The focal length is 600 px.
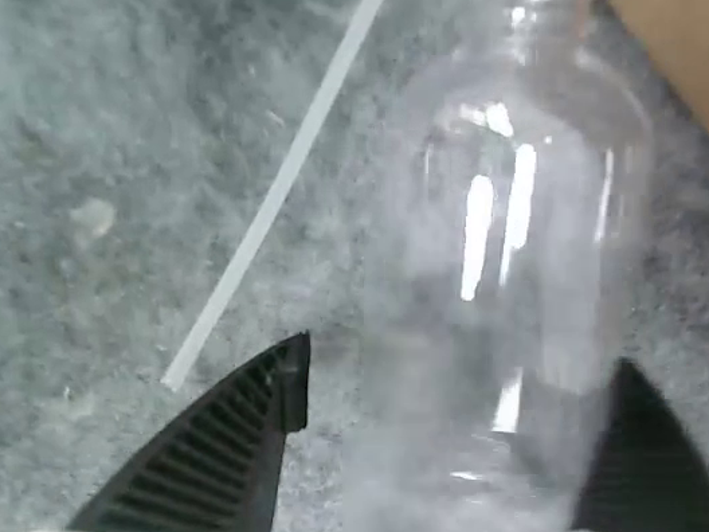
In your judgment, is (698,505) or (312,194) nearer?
(698,505)

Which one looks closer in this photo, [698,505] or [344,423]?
[698,505]

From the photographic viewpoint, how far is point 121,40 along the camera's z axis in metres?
0.11

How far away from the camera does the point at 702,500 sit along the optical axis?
85 mm

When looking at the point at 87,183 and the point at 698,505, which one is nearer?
the point at 698,505

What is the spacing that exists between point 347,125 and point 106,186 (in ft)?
0.16

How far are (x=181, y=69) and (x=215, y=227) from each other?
3.0 cm

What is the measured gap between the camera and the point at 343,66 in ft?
0.36

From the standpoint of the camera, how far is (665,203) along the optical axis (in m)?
0.12

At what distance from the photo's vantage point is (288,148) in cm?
11.5

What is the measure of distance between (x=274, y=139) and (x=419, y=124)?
0.03m

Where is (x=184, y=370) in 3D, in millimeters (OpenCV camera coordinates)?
(-36, 22, 129)

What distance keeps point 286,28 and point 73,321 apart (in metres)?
0.07

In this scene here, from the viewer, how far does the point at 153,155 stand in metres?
0.12

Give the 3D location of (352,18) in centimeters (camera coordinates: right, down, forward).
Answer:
(0.0, -4.4, 10.9)

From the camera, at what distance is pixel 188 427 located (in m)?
0.10

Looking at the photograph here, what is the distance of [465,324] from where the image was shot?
0.11 m

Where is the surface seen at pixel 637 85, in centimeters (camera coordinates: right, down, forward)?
(5.2, -3.3, 11.0)

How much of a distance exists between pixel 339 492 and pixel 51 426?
0.06 meters

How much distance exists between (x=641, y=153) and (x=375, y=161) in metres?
0.05

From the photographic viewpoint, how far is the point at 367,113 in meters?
0.11
